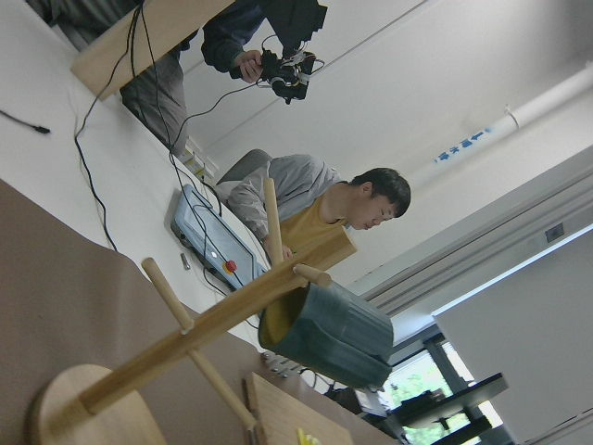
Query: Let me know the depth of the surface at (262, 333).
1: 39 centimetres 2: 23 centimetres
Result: 1
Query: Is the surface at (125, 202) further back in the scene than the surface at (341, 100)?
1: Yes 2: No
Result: 2
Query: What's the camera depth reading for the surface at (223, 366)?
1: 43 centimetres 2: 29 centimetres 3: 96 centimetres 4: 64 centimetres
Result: 4
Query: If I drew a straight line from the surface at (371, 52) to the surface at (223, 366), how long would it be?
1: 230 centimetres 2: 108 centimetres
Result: 1
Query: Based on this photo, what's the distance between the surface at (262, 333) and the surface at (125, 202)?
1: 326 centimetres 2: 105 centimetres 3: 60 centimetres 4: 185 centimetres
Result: 3
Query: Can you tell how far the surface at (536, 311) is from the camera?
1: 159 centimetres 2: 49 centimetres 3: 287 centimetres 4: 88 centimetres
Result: 3
